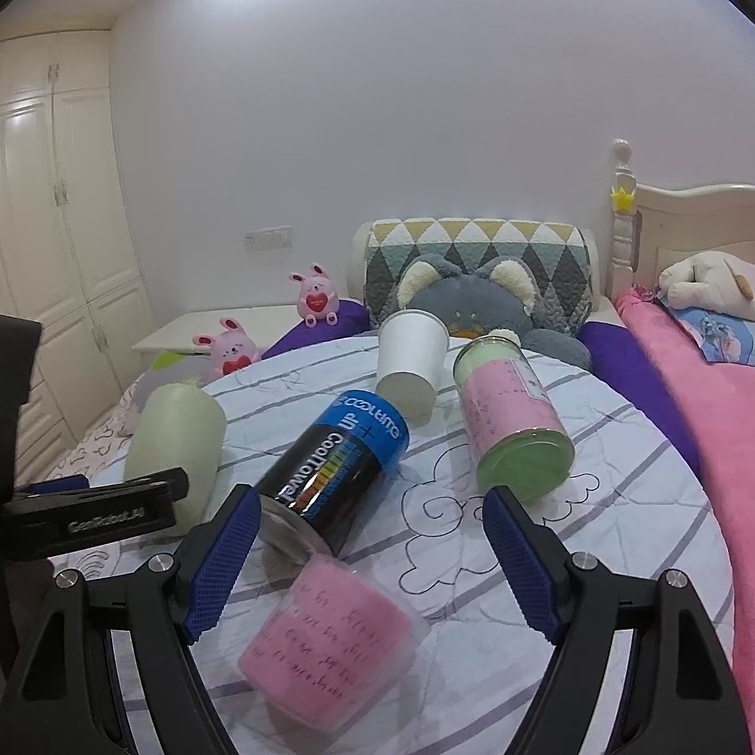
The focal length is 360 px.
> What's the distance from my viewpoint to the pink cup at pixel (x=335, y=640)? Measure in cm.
About 11.6 cm from the camera.
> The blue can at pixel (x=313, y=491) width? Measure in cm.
Best guess: 5.2 cm.
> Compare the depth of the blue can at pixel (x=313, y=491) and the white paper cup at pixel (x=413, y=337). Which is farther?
My answer is the white paper cup.
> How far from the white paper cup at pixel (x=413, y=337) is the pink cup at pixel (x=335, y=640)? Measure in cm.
Roughly 26.1 cm in a straight line.
